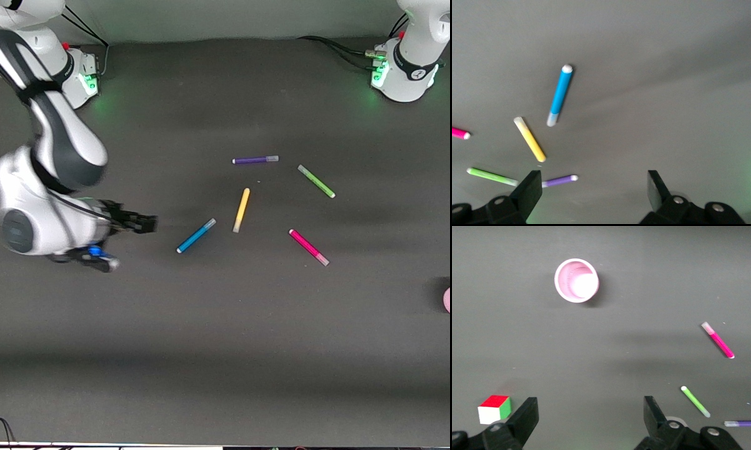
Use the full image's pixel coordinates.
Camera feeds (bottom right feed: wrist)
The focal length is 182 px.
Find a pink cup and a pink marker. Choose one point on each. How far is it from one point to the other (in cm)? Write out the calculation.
Pink cup: pixel (577, 280), depth ≈ 46.3 cm
Pink marker: pixel (718, 341), depth ≈ 48.7 cm
Difference across the image ≈ 41.1 cm
Depth difference = 48.7 − 46.3 = 2.4 cm
Distance = √(difference across the image² + depth difference²) = √(41.1² + 2.4²) = 41.2 cm
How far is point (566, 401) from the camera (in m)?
0.565
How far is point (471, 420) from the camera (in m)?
0.597
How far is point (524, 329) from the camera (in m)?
0.510
